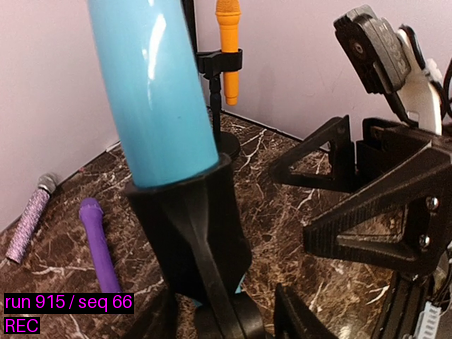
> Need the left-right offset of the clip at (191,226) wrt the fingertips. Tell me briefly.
1.1 centimetres left, roughly.
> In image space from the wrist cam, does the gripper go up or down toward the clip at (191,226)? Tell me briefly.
Go up to aim at the clip at (191,226).
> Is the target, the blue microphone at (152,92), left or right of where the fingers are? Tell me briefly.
Should be left.
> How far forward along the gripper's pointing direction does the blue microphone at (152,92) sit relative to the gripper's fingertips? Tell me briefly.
Still 1.1 centimetres.
